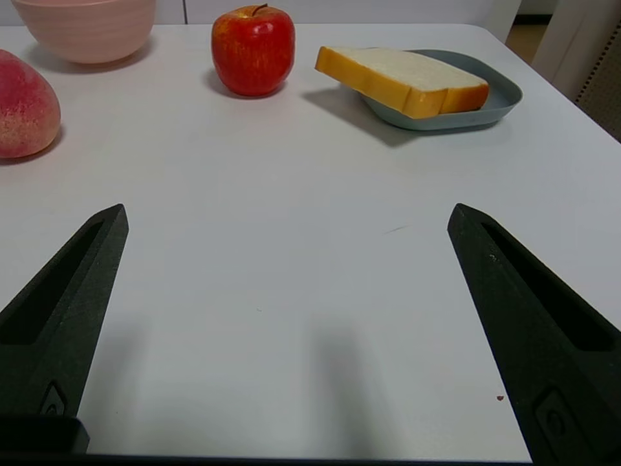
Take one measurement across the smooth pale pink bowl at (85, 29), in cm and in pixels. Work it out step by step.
Physical size ~ 12.0 cm
Edge pixels: (30, 32), (149, 32)
Size in the image = 149 - 30 = 119 px
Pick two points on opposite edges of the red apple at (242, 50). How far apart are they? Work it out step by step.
Physical size ~ 7.5 cm
Edge pixels: (211, 50), (294, 50)
Size in the image = 294 - 211 = 83 px
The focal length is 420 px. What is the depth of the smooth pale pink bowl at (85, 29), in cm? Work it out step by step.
Distance from the camera = focal length * physical size / size in the image = 420 * 12.0 / 119 = 42.4 cm
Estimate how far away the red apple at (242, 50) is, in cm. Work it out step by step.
Distance from the camera = focal length * physical size / size in the image = 420 * 7.5 / 83 = 38.0 cm
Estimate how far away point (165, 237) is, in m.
0.265
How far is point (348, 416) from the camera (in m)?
0.182
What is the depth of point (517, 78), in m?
0.426
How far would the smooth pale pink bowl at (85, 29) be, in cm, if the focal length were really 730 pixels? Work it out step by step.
Distance from the camera = focal length * physical size / size in the image = 730 * 12.0 / 119 = 73.6 cm
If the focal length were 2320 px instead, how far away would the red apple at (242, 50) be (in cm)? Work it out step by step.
Distance from the camera = focal length * physical size / size in the image = 2320 * 7.5 / 83 = 209.6 cm
